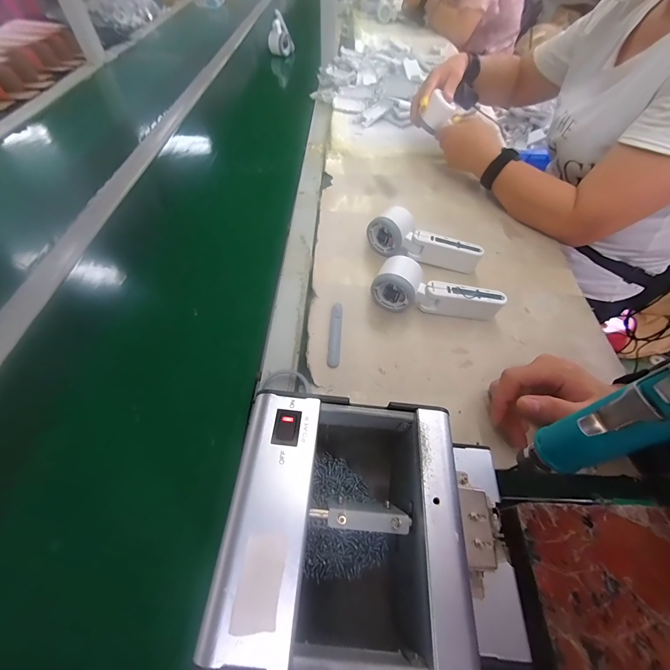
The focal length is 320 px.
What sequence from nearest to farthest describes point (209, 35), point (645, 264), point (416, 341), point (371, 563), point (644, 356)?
point (371, 563), point (416, 341), point (645, 264), point (644, 356), point (209, 35)

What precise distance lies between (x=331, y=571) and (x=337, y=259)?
0.374m

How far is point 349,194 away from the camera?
22.52 inches

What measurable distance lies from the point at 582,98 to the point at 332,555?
0.752m

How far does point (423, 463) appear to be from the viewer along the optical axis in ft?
0.591

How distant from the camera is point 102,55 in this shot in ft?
3.006

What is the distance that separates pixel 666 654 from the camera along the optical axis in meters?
0.217

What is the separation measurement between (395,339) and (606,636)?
29.4cm

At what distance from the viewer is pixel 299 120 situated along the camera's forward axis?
3.986 feet

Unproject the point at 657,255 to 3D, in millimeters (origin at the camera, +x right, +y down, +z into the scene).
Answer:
(574, -141, 563)

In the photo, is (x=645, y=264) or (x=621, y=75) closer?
(x=621, y=75)

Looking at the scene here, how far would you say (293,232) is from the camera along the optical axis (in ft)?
1.659

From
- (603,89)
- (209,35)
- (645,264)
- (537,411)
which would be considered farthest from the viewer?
(209,35)

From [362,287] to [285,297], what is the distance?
0.107m

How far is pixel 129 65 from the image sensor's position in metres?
1.053

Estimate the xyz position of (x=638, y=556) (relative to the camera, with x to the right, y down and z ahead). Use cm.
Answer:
(23.9, 17.4, 24.9)

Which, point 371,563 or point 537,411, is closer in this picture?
point 371,563

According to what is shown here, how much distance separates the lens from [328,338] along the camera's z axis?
0.400 meters

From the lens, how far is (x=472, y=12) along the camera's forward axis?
107.1 cm

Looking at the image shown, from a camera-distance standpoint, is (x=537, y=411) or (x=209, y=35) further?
(x=209, y=35)

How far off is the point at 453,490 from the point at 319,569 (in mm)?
123

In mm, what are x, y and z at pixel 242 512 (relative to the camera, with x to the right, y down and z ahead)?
(-47, 90, 162)

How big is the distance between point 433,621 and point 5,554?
33.0 centimetres
